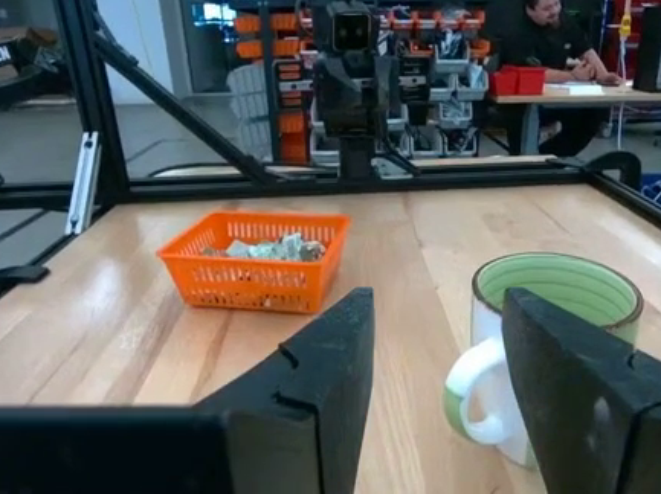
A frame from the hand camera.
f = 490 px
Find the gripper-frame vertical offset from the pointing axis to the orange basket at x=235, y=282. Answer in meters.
0.141 m down
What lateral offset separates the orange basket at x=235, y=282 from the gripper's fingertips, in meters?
0.144 m left
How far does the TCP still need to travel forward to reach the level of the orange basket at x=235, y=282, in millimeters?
283 mm
